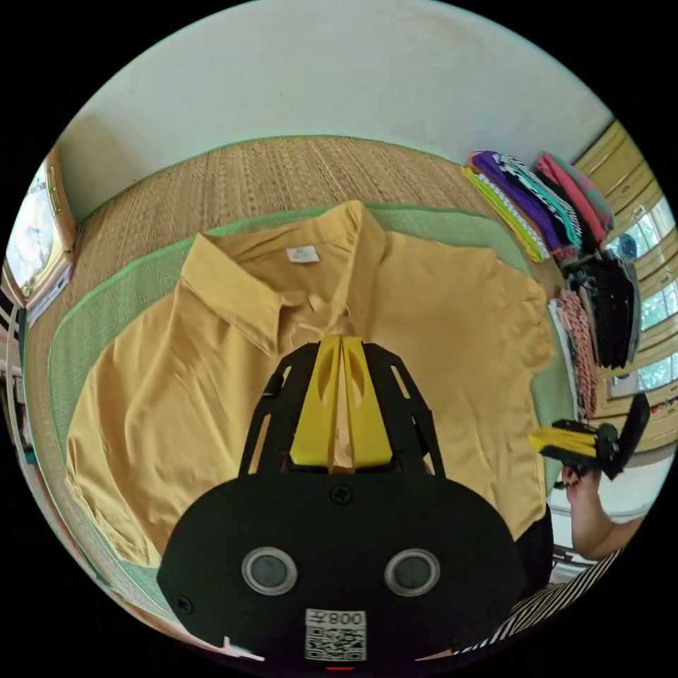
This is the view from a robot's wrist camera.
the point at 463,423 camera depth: 243 millimeters
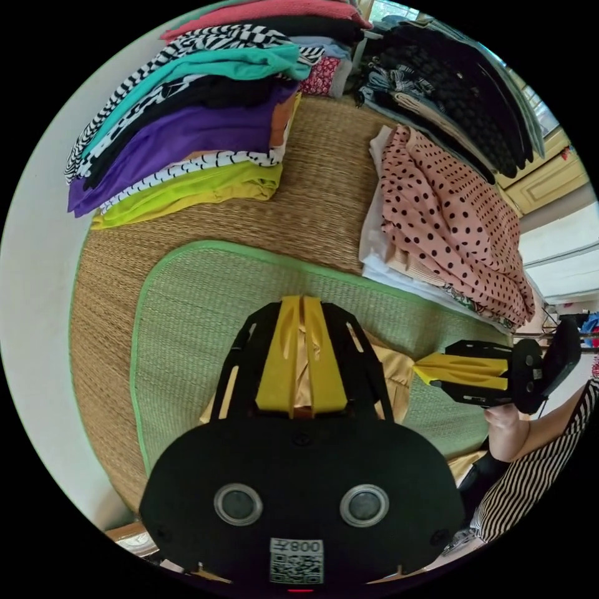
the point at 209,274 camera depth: 186 millimeters
